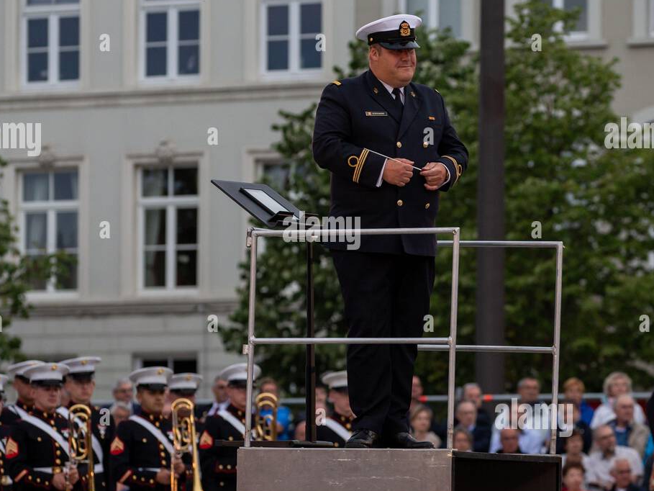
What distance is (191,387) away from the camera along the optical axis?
15374 mm

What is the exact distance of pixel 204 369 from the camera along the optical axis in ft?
100

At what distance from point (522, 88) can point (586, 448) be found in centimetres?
863

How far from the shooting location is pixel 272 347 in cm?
2506

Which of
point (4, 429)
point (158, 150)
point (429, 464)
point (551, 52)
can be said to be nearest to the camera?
point (429, 464)

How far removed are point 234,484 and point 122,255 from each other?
56.3 feet

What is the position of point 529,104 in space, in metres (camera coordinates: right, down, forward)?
(2.76, -1.91, 23.92)

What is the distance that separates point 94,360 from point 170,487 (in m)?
1.39

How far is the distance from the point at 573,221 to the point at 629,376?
7.41ft

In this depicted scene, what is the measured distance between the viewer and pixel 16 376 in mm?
14770

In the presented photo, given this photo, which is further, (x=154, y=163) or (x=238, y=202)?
(x=154, y=163)

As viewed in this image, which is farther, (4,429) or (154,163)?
(154,163)

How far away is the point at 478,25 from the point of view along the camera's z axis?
2949cm

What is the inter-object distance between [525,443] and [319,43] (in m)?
15.4

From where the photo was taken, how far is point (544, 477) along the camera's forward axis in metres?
8.27

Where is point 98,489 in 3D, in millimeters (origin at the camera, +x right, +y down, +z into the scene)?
(-1937, 2068, 14863)

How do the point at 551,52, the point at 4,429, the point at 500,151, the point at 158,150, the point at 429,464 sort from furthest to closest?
the point at 158,150 → the point at 551,52 → the point at 500,151 → the point at 4,429 → the point at 429,464

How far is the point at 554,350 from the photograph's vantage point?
847 cm

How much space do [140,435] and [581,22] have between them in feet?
54.7

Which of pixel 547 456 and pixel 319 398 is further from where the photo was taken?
pixel 319 398

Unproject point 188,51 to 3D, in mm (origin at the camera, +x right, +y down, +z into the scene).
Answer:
(-2506, -3498, 31767)

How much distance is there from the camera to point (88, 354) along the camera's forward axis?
3136 cm

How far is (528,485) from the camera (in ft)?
27.2
